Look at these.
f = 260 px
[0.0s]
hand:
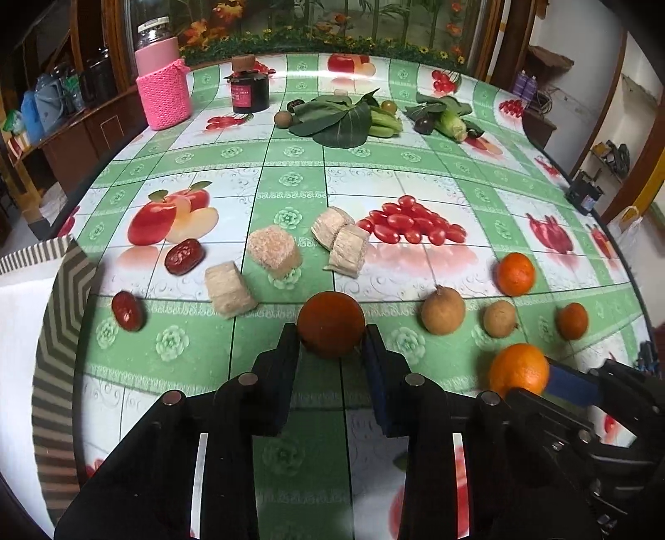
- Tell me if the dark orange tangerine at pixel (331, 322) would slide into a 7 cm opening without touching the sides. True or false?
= True.
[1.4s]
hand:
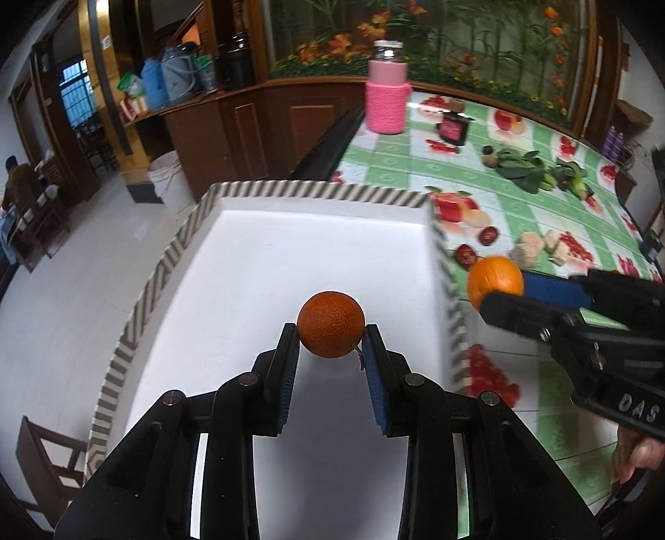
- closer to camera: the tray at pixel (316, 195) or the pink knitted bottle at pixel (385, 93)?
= tray
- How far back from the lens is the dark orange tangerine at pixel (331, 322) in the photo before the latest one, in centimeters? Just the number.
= 10.6
